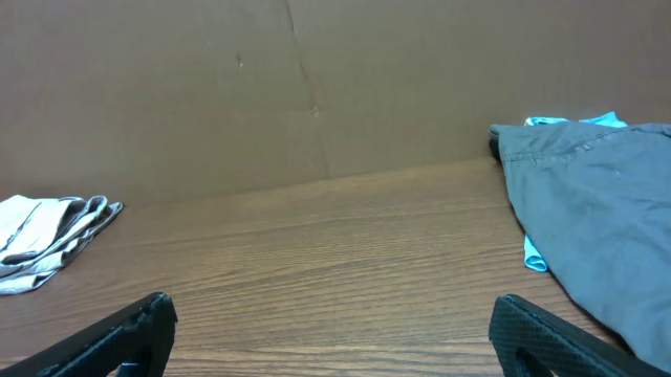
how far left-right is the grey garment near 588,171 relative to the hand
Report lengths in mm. Right: 302 mm
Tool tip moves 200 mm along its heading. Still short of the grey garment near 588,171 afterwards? Yes
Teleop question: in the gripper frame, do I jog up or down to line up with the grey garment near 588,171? Down
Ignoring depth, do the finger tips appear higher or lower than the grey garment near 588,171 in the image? Lower
